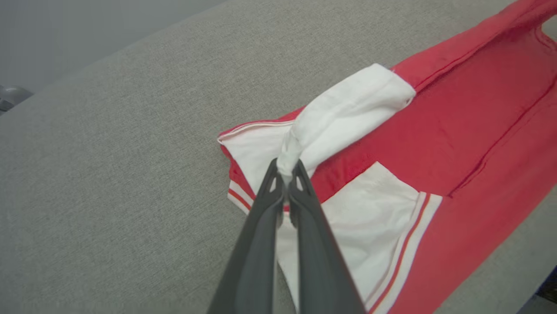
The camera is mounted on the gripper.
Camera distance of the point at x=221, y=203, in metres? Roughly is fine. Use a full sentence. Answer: Looking through the camera, the point at x=221, y=203 is about 0.19 meters away.
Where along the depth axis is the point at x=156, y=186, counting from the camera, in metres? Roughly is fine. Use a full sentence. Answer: The distance from the camera to the point at x=156, y=186 comes out to 0.20 meters.
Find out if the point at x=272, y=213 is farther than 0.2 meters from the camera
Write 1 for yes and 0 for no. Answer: 0
